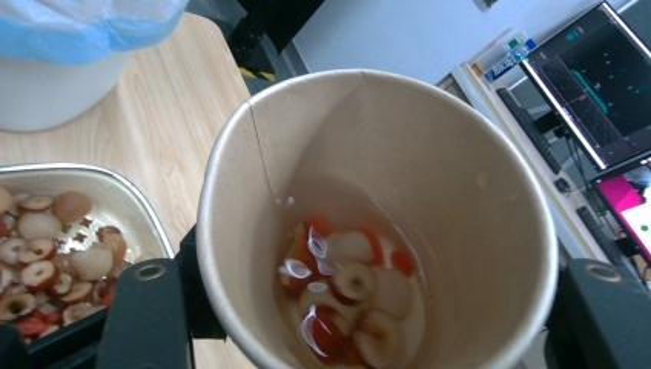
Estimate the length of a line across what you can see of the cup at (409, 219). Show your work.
Real size ≈ 7.6 cm
Endpoints: (198, 219), (550, 219)
Size in the image = 550 - 198 = 352 px
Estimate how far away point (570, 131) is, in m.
1.45
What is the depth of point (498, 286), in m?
0.08
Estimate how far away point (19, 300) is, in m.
0.17
